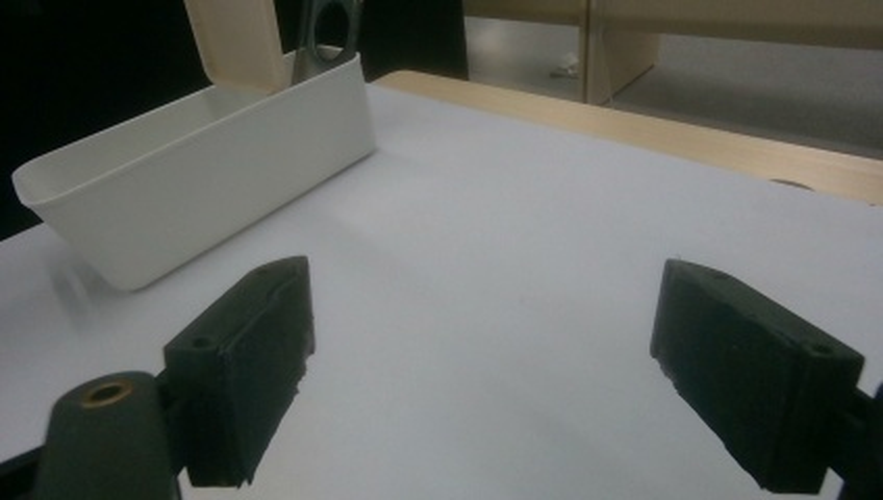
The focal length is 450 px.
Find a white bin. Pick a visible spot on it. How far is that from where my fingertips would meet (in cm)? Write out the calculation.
Where the fingertips would meet: pixel (476, 276), depth ≈ 11.2 cm
White bin: pixel (144, 192), depth ≈ 32.3 cm
Forward = object depth − fingertip depth = 32.3 − 11.2 = 21.1 cm
Right of the fingertips ≈ -22.1 cm
Down from the fingertips ≈ -4.8 cm
Distance = √(forward² + right² + down²) = √(21.1² + (-22.1)² + (-4.8)²) = 30.9 cm
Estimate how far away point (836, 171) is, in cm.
35.5
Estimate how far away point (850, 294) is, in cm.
24.6
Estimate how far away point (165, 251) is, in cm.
35.0
